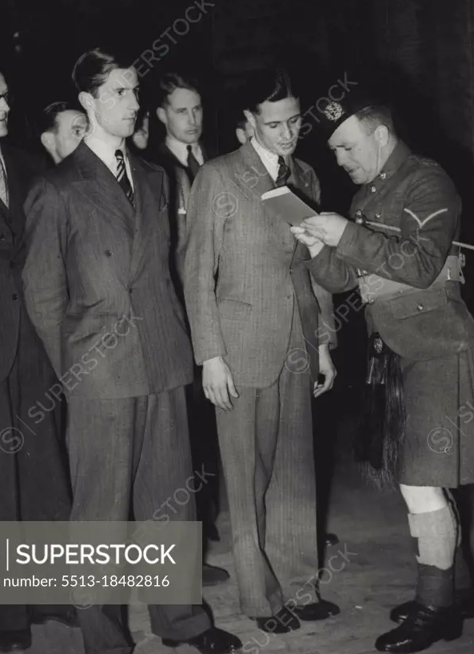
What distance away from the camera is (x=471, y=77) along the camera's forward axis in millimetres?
7401

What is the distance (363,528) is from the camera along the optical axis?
473cm

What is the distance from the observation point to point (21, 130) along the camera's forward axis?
5.96 m

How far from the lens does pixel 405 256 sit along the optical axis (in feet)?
10.1

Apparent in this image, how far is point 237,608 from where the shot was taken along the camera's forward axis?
3.77 metres

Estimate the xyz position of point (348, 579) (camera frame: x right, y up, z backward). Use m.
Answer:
(0.46, -1.03, -4.02)

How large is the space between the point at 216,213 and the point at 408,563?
1.81 metres

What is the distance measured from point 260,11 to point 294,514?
17.4 feet

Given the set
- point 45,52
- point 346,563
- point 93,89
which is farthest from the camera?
point 45,52

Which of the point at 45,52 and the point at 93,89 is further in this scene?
the point at 45,52

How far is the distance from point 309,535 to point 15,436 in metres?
1.13

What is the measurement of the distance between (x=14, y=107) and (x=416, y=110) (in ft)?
10.4

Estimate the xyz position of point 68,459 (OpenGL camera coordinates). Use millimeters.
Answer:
(-668, -522, -3893)

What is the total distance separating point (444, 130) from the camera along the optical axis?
7677 mm

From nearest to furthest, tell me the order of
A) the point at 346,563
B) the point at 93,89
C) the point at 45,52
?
the point at 93,89, the point at 346,563, the point at 45,52

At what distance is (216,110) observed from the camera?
677 centimetres

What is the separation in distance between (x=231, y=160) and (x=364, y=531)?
209 centimetres

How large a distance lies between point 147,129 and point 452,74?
11.9 feet

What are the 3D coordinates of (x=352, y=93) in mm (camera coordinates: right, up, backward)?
(382, 774, -3221)

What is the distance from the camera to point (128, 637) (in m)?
3.32

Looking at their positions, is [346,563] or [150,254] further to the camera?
[346,563]

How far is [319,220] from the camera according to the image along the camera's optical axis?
3110 mm

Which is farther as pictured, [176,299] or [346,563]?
[346,563]
